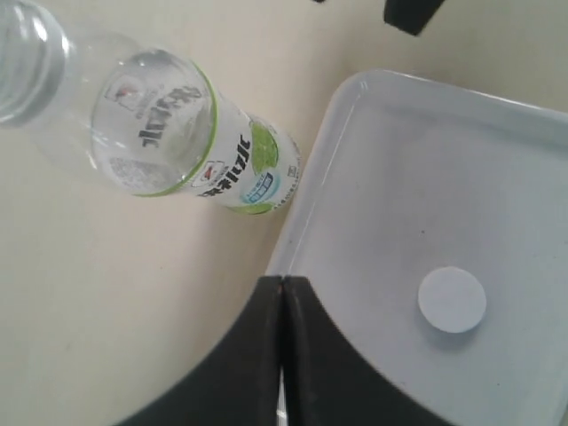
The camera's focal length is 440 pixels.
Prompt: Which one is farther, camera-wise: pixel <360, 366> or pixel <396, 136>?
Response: pixel <396, 136>

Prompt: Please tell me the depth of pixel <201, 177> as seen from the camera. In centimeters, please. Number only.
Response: 19.8

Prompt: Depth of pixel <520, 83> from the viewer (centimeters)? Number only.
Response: 28.5

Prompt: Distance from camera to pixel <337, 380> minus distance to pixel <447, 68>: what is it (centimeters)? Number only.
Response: -23.0

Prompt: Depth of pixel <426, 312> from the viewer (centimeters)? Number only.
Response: 28.2

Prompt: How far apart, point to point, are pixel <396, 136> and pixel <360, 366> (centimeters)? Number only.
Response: 24.9

